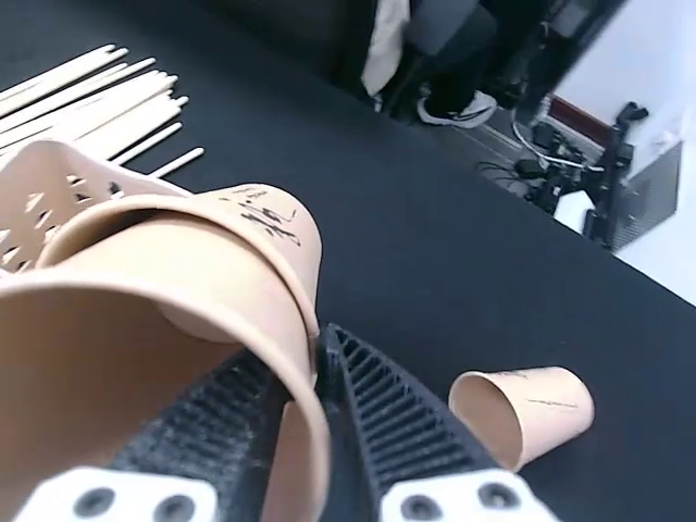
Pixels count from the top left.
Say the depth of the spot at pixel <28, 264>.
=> 29.0 centimeters
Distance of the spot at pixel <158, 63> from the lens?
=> 51.1 centimeters
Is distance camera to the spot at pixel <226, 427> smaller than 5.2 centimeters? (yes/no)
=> no
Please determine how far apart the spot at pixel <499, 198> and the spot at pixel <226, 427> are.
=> 50.6 centimeters
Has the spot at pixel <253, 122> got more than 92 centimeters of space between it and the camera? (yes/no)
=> no
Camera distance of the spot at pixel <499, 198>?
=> 54.9 centimeters
